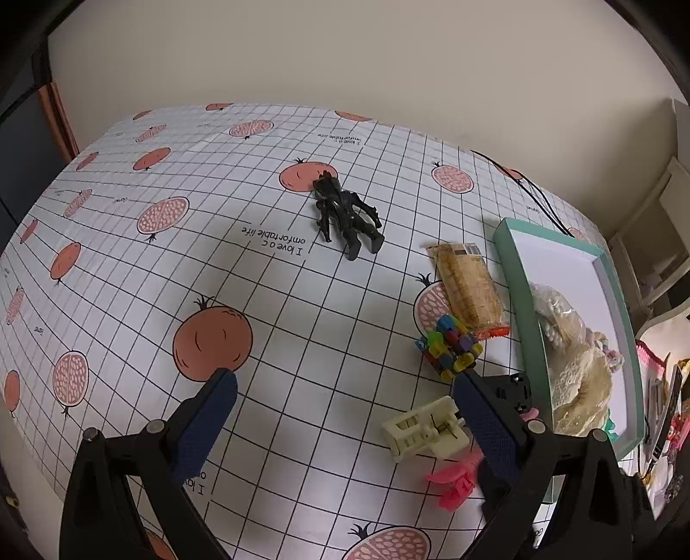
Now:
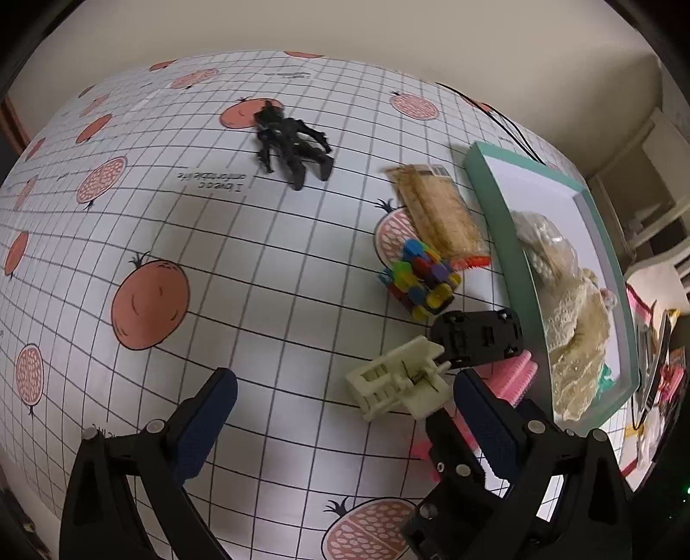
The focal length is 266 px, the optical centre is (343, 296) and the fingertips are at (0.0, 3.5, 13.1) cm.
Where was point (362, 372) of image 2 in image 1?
[396, 422]
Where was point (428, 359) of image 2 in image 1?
[451, 414]
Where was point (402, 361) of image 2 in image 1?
[431, 415]
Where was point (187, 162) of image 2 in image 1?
[250, 217]
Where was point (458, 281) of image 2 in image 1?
[480, 351]
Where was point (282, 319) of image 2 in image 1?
[333, 372]
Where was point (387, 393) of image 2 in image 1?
[414, 440]
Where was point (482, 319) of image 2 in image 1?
[497, 382]
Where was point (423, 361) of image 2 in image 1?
[447, 415]
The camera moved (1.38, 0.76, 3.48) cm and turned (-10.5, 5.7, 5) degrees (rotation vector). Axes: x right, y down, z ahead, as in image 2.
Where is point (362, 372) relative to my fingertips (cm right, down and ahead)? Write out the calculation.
In image 1: (396, 422)
Lens distortion: too large to triangulate
Depth by eye ~ 12.1 cm
Right of the camera = (x - centre x) * depth / focal length = (362 - 343) * 12.1 / 266 = 0.9 cm
Down from the camera = (y - centre y) * depth / focal length = (372 - 296) * 12.1 / 266 = 3.5 cm
From the fingertips = (right, down, depth) - fingertips = (0.9, 3.5, 12.1) - (0.0, 3.5, 13.1) = (0.9, 0.0, -1.0) cm
Would closing now pinch that exact spot? yes
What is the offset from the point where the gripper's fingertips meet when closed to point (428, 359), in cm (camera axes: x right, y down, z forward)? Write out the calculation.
In image 1: (451, 414)
Lens distortion: too large to triangulate
Depth by eye ~ 11.5 cm
Right of the camera ~ 3.9 cm
Down from the camera ~ 2.9 cm
From the fingertips = (right, down, depth) - fingertips = (3.9, 2.9, 11.5) - (0.0, 3.5, 13.1) = (3.9, -0.6, -1.6) cm
Would closing now pinch that exact spot? maybe
